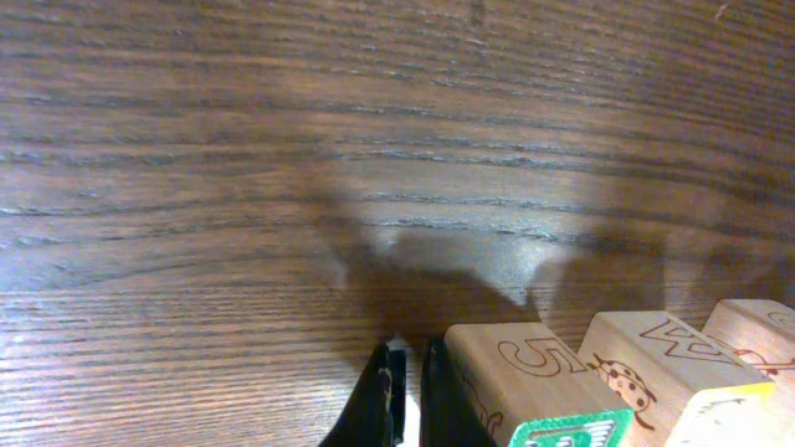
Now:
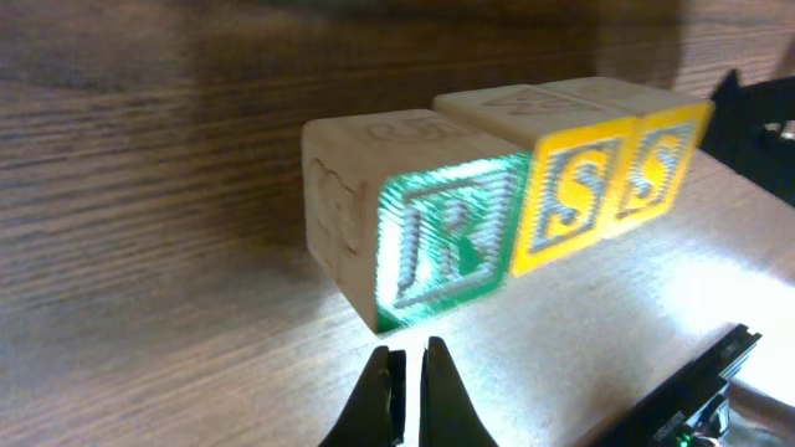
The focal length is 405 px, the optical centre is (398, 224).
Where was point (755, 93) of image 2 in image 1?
out of view
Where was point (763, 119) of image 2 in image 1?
out of view
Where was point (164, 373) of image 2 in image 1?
out of view
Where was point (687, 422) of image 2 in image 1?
out of view
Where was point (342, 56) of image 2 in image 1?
[580, 278]
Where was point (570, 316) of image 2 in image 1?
out of view
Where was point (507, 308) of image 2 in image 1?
out of view
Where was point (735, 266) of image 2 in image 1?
out of view
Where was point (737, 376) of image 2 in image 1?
out of view
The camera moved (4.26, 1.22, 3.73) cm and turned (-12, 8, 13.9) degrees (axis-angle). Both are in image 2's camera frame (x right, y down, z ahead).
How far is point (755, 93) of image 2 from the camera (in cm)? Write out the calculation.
In image 1: out of view, so can't triangulate
Depth by eye ≈ 11.6 cm
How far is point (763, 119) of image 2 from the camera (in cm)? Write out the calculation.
In image 1: out of view, so can't triangulate
Depth by eye ≈ 11.4 cm
